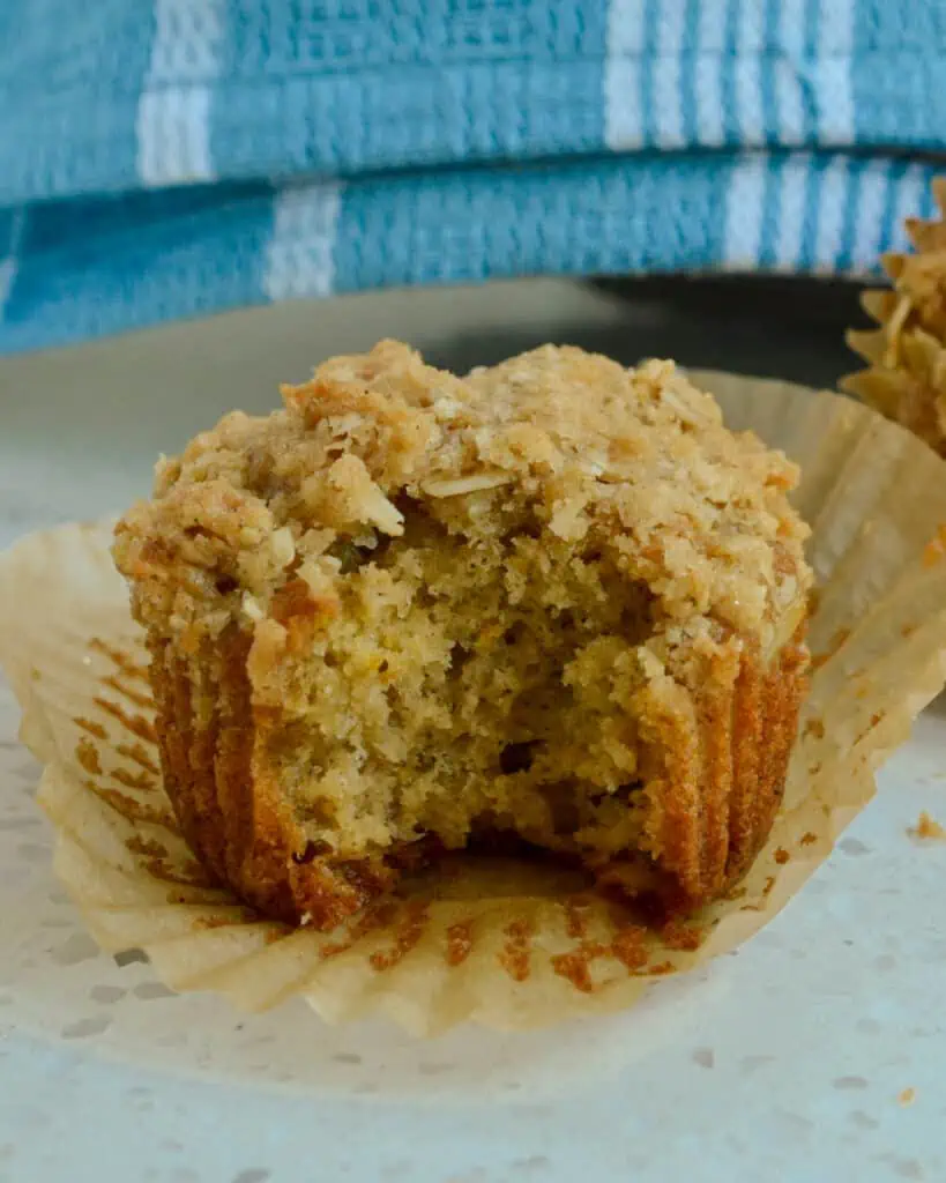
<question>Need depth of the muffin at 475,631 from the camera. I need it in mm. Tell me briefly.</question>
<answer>It's about 218 millimeters away.</answer>
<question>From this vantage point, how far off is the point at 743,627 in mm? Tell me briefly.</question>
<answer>Maybe 209 millimeters.</answer>
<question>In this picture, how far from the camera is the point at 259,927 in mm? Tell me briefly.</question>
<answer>213 millimeters.</answer>
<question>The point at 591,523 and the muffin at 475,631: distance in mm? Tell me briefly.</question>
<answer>I get 18 millimeters.</answer>
